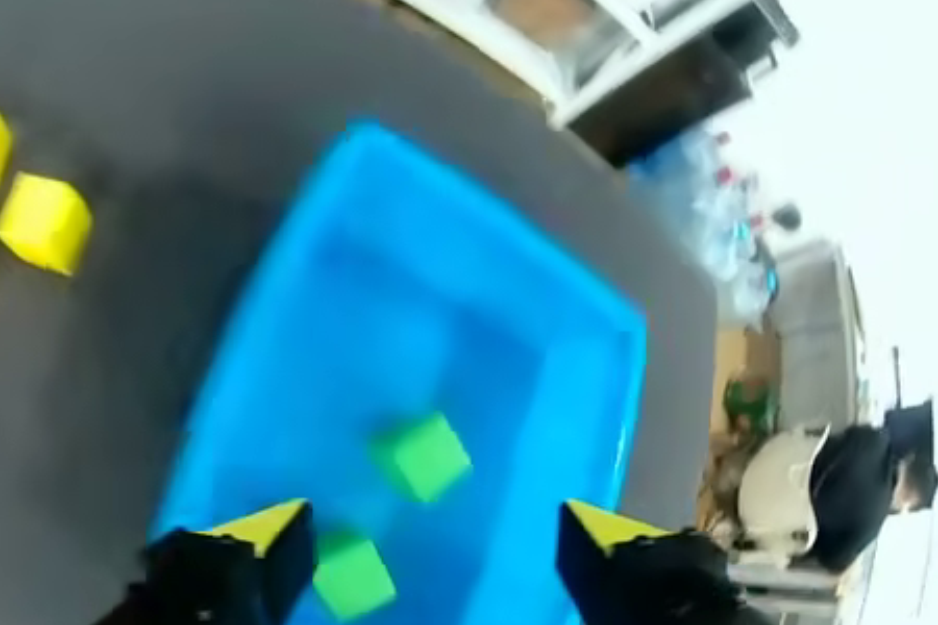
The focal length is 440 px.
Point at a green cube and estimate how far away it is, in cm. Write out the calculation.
Location: (422, 457)
Endpoints: (402, 427), (445, 491)
Size in pixels = √((445 − 402)² + (491 − 427)²) = 77 px
True size ≈ 3.3 cm
Depth = focal length × true size / size in pixels = 440 × 3.3 / 77 = 18.9 cm
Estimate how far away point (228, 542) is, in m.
0.07
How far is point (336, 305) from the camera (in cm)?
20.3
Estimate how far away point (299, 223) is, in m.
0.13
